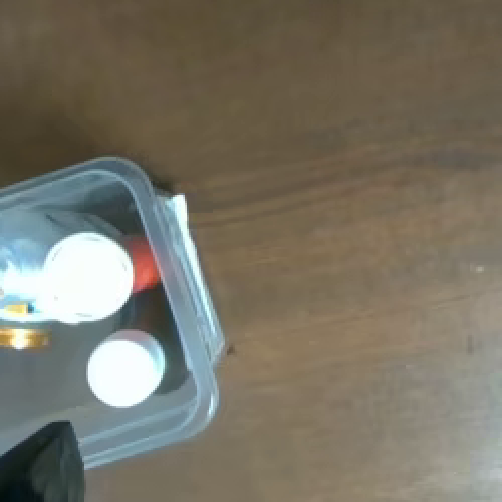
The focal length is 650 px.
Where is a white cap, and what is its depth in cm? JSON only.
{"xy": [129, 360], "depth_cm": 27.8}
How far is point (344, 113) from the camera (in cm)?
38.6
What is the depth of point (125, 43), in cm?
39.2
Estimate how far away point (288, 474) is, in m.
0.394
